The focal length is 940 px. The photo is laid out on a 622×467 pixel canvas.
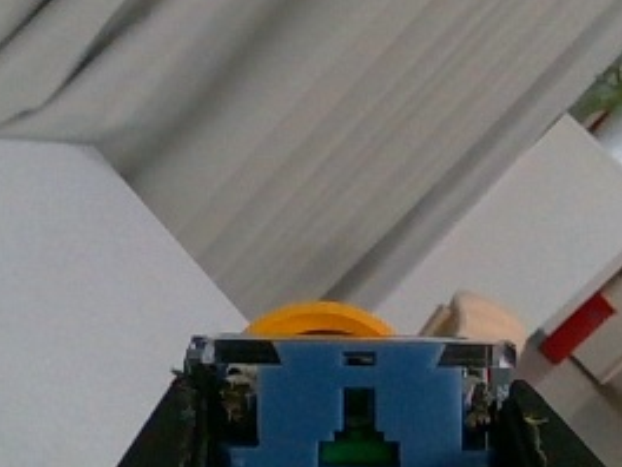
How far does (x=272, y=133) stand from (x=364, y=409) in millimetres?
1071

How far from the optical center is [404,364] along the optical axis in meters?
0.094

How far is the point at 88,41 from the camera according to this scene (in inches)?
30.34

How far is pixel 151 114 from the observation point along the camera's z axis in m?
0.997

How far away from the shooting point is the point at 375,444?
94 mm

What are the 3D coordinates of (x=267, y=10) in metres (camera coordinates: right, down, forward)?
(-0.047, -0.238, 0.992)

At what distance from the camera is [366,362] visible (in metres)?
0.094

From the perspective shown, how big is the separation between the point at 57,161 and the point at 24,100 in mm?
121

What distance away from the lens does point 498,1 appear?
131.2 centimetres

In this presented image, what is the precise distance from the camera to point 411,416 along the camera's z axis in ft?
0.308

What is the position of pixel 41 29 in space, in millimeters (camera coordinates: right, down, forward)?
(-209, -158, 710)

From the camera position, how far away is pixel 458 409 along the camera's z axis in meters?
0.094

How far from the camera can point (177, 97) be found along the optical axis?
1.004m

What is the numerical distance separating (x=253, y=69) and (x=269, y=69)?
0.060 ft

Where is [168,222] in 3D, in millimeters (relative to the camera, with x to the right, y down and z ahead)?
(-170, -13, 1113)
